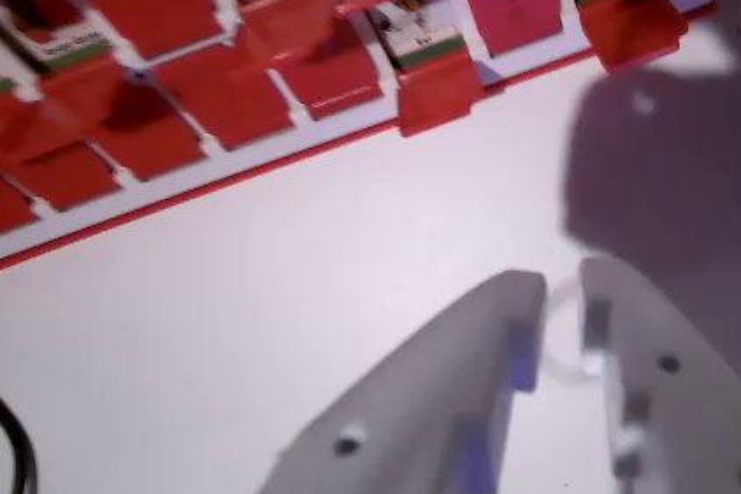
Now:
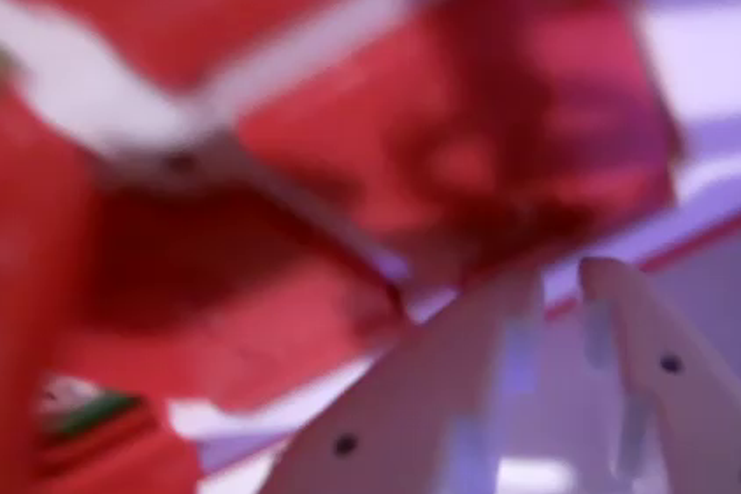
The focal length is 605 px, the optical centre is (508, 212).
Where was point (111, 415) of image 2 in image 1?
[433, 51]
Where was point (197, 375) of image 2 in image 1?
[493, 19]
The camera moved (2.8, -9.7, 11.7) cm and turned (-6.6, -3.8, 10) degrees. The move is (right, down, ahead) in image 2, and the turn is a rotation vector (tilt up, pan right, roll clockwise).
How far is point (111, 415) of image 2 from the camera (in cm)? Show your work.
Match in image 1: (433, 51)
Lens distortion: small
Without the rotation = (433, 51) rotated by (6.6, 3.8, -10) degrees = (438, -12)
Disparity in y = -12 - 415 = -427 px
Pixels from centre = -12 - 212 = -224 px
Depth = (focal length * move down - pixels from centre * move ahead) / disparity = (605 * (-9.7) - (-224) * 11.7) / (-427) = (-5868.5 - (-2620.8)) / (-427) = -3247.7 / (-427) = 7.6 cm
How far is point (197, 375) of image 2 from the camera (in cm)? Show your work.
Match in image 1: (493, 19)
Lens distortion: small
Without the rotation = (493, 19) rotated by (6.6, 3.8, -10) degrees = (492, -58)
Disparity in y = -58 - 375 = -433 px
Pixels from centre = -58 - 212 = -270 px
Depth = (focal length * move down - pixels from centre * move ahead) / disparity = (605 * (-9.7) - (-270) * 11.7) / (-433) = (-5868.5 - (-3159)) / (-433) = -2709.5 / (-433) = 6.3 cm
